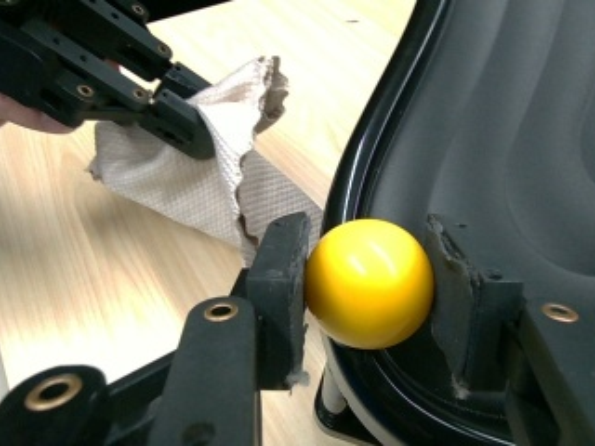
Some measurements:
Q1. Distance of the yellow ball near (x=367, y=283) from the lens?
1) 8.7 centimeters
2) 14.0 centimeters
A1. 1

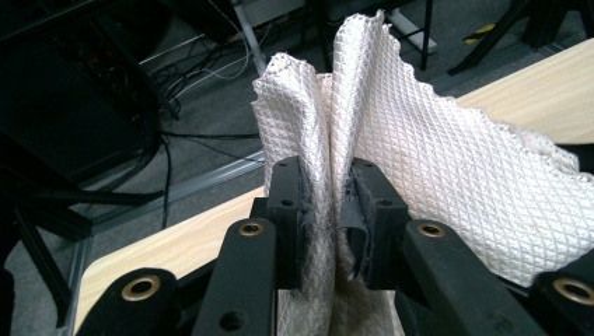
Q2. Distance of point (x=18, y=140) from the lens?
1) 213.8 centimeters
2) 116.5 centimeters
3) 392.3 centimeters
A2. 2

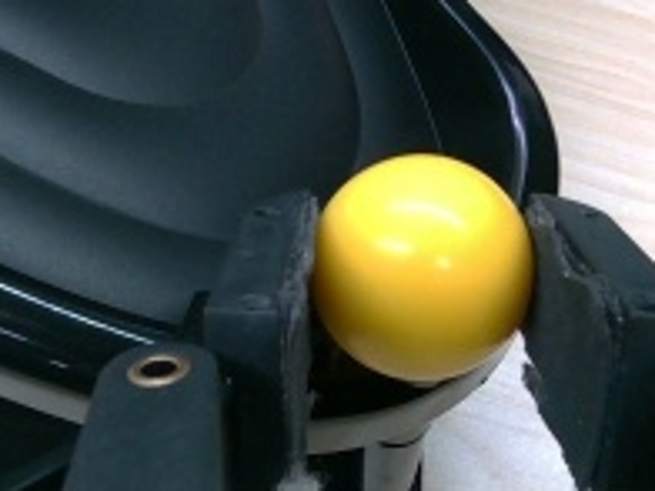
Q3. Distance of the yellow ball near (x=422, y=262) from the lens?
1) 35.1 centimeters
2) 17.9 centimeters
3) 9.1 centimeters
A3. 3

